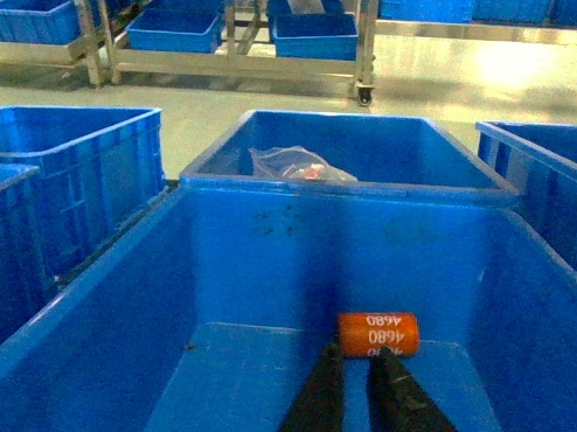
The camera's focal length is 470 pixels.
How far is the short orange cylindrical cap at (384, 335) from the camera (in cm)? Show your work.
Physical size: about 7.7 cm
Edge pixels: (339, 335), (418, 335)
Apparent size = 418 - 339 = 79 px
Distance = focal length * physical size / apparent size = 470 * 7.7 / 79 = 45.8 cm
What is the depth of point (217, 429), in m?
0.388
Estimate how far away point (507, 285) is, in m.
0.404
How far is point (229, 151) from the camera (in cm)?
65.0
